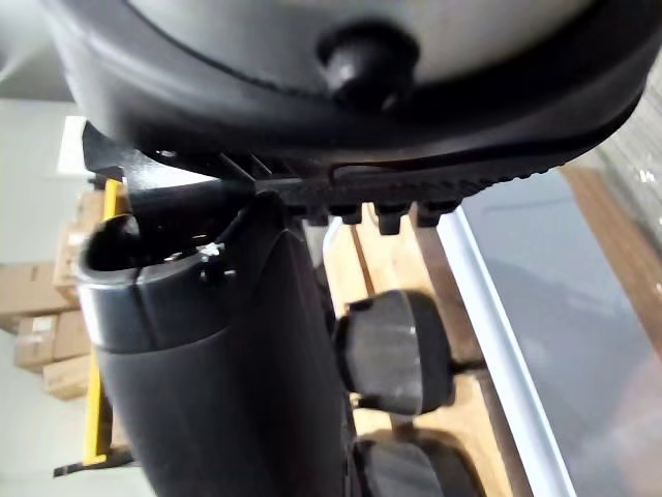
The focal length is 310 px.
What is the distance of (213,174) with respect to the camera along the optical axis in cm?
6.0

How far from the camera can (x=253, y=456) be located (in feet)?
0.201

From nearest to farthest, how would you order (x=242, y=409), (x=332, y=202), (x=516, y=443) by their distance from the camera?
(x=242, y=409) < (x=332, y=202) < (x=516, y=443)

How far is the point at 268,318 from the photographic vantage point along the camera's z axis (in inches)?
2.39

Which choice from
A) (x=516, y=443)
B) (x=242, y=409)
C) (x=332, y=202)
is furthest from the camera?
(x=516, y=443)

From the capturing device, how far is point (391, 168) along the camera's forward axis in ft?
0.216

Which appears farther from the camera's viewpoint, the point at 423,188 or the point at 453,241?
the point at 453,241

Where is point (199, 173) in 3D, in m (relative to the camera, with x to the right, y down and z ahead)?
(-0.026, -0.015, 0.059)

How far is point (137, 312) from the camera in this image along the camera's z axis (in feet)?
0.158

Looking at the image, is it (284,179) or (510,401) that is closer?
(284,179)

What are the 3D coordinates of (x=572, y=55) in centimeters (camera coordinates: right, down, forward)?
(3.7, -3.1, 4.8)

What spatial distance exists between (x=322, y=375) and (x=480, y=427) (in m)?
0.307

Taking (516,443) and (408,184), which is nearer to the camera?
(408,184)

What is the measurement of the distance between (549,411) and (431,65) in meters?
0.352

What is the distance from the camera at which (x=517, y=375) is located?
0.289 meters

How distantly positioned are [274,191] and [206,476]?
0.059m

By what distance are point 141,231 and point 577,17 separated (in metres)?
0.082

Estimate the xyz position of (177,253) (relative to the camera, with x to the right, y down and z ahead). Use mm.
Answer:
(-32, 0, 63)

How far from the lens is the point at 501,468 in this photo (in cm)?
29.3

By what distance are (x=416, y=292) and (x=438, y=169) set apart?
30.8 centimetres

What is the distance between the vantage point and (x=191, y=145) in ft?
0.187

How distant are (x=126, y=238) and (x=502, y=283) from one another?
334 mm

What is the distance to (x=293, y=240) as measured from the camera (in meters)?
0.072
